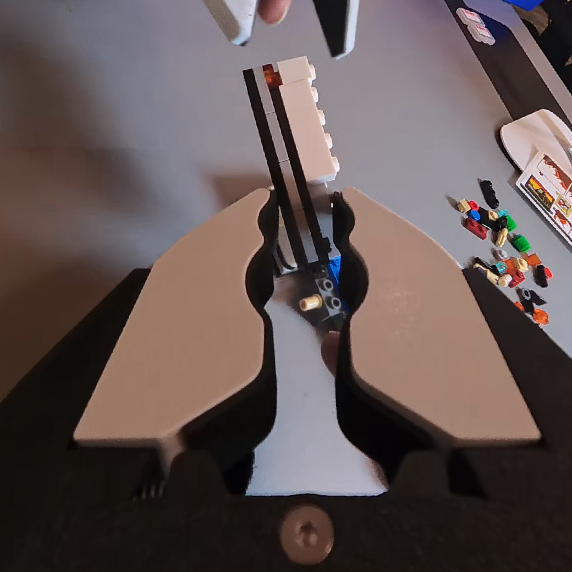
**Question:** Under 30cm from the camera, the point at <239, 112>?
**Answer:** yes

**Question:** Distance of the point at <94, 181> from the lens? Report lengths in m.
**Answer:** 0.168m

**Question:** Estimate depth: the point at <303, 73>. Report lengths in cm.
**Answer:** 13.1cm

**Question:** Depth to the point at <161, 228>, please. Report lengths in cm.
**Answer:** 17.4cm

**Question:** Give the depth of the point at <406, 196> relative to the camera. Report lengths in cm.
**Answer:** 25.9cm

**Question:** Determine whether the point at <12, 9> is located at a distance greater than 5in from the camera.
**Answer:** yes

